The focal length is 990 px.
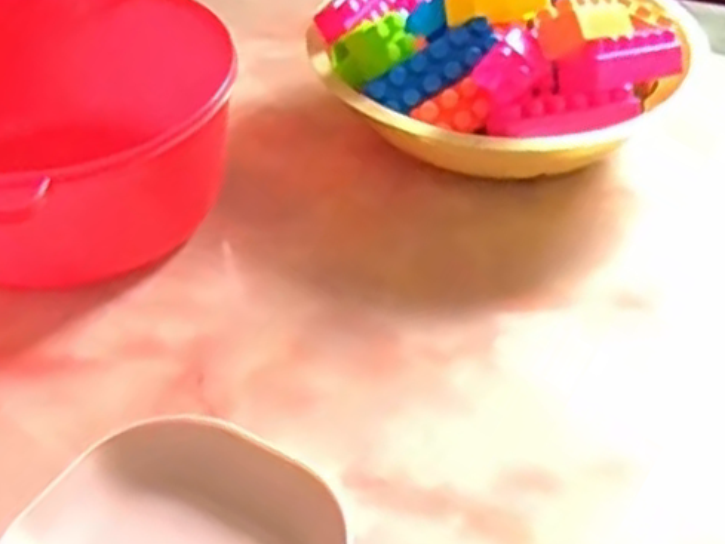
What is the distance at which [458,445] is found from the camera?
481 millimetres

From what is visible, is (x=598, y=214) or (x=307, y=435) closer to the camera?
(x=307, y=435)

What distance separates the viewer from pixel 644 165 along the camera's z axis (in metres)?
0.63

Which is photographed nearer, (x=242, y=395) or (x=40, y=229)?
(x=242, y=395)

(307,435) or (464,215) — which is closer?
(307,435)

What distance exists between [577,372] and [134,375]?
0.758 ft

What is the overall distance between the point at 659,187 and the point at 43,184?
1.199ft

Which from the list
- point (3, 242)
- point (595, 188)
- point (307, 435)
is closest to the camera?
point (307, 435)

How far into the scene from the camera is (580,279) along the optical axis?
1.868 ft

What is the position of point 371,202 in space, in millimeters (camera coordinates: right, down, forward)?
(6, -43, 623)

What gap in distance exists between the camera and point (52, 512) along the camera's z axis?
16.48 inches

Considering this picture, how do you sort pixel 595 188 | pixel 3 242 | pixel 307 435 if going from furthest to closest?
pixel 595 188
pixel 3 242
pixel 307 435

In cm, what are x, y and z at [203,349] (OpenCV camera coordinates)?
(-8.5, 4.2, 53.4)

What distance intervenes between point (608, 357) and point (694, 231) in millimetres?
124

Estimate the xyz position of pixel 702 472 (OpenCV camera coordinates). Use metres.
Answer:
(0.160, 0.094, 0.461)

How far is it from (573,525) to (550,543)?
0.01 meters

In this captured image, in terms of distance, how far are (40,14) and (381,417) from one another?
0.34 m

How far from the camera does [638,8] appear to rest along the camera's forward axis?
0.66 metres

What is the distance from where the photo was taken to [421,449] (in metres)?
0.48

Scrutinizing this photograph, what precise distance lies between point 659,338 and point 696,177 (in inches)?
5.62

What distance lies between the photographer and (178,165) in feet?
2.00

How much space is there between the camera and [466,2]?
1.995 feet

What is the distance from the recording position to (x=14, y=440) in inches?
19.23
